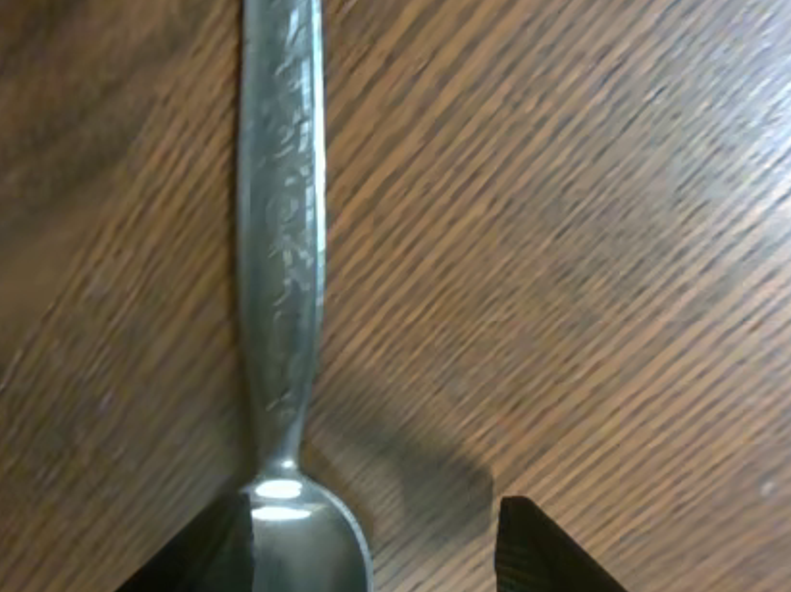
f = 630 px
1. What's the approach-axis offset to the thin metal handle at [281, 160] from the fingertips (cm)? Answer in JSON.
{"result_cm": 0.8}
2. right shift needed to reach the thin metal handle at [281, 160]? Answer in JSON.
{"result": false}
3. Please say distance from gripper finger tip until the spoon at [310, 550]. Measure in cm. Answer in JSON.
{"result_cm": 1.4}
